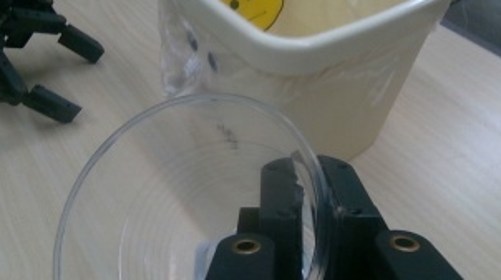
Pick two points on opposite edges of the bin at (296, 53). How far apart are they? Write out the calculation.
Actual size ≈ 17.6 cm
Edge pixels: (161, 60), (413, 60)
Size in pixels = 413 - 161 = 252 px
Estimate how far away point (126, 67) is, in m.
0.385
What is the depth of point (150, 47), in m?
0.409
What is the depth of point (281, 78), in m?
0.185
